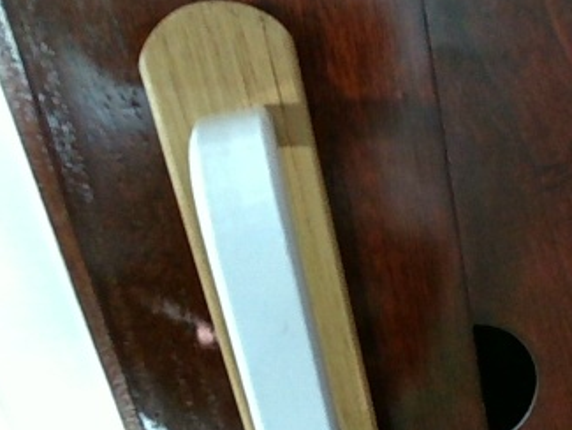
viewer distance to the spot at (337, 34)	157 millimeters
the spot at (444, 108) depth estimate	170 millimeters
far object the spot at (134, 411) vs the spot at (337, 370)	The spot at (134, 411)
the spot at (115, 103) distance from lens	168 millimeters
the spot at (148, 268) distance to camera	178 millimeters
